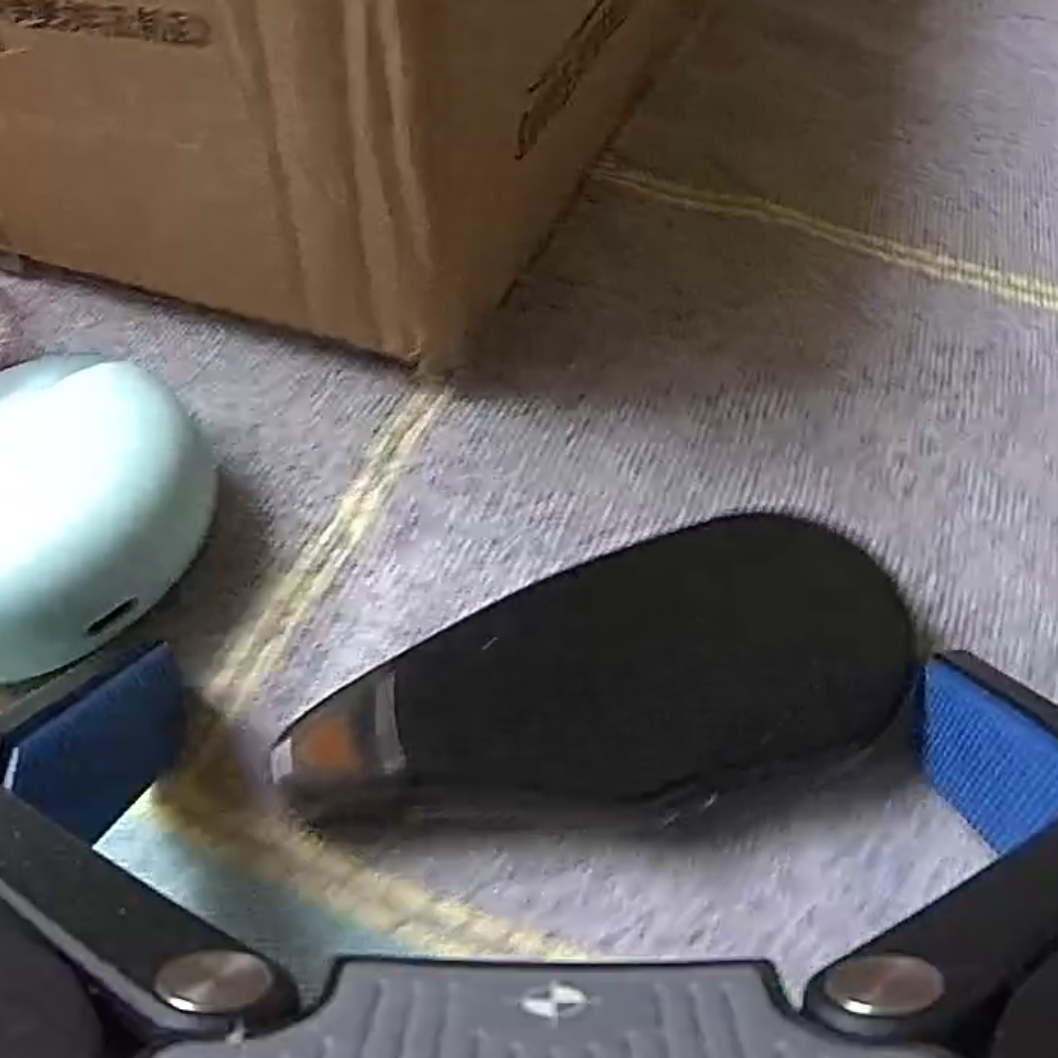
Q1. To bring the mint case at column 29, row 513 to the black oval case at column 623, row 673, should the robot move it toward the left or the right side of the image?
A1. Right.

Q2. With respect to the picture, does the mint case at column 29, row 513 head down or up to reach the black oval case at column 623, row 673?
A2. Down.

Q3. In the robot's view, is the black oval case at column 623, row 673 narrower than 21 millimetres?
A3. No.

